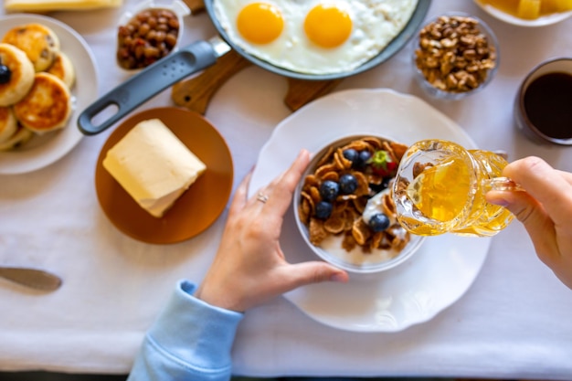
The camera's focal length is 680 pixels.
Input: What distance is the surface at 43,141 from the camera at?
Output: About 77.6 centimetres
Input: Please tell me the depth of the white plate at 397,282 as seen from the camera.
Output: About 71.1 centimetres
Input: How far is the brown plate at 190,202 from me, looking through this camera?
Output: About 74.7 centimetres
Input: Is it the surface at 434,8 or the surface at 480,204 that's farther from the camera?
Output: The surface at 434,8
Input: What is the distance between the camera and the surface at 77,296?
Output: About 75.2 centimetres
